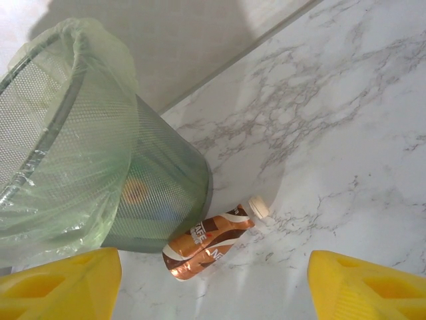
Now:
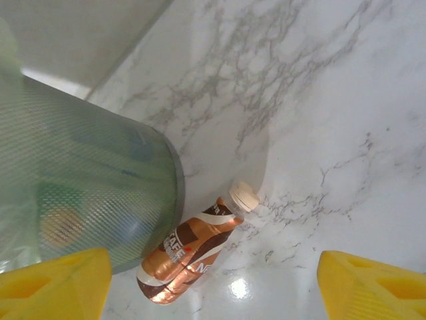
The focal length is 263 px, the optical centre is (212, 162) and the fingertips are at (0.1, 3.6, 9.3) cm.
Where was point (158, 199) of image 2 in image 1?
[193, 196]
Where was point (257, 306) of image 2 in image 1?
[252, 297]
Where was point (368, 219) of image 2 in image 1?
[348, 236]
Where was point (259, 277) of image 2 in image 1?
[258, 272]
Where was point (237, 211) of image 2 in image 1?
[252, 215]
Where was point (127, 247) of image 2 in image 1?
[164, 224]
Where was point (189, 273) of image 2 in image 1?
[205, 256]
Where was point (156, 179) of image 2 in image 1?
[196, 182]
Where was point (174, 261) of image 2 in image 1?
[196, 242]
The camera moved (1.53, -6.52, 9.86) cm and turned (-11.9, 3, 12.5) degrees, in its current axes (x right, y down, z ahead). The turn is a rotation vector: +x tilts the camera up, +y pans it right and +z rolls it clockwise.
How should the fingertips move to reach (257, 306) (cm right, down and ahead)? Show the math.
In image 1: (252, 297)
Lens distortion: small
Without the rotation = (252, 297) rotated by (11.9, -3, -12.5) degrees = (256, 224)
Disparity in y = 224 - 306 = -82 px
Pixels from centre = 224 - 162 = 62 px
Depth = (focal length * move down - pixels from centre * move ahead) / disparity = (263 * (-6.52) - 62 * 9.86) / (-82) = (-1714.76 - 611.32) / (-82) = -2326.08 / (-82) = 28.4 cm
Right of the camera ~ 4.9 cm
Down from the camera ~ 15.8 cm
Offset = (right, down, depth) - fingertips = (4.9, 15.8, 28.4) - (0.1, 3.6, 9.3) = (4.8, 12.2, 19.1) cm
Between the fingers? no
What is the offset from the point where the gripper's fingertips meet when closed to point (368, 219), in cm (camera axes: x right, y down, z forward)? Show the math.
In image 1: (348, 236)
Lens distortion: small
Without the rotation = (348, 236) rotated by (11.9, -3, -12.5) degrees = (334, 151)
Disparity in y = 151 - 219 = -68 px
Pixels from centre = 151 - 162 = -11 px
Depth = (focal length * move down - pixels from centre * move ahead) / disparity = (263 * (-6.52) - (-11) * 9.86) / (-68) = (-1714.76 - (-108.46)) / (-68) = -1606.3 / (-68) = 23.6 cm
Right of the camera ~ 14.2 cm
Down from the camera ~ 5.1 cm
Offset = (right, down, depth) - fingertips = (14.2, 5.1, 23.6) - (0.1, 3.6, 9.3) = (14.1, 1.5, 14.3) cm
Between the fingers? no
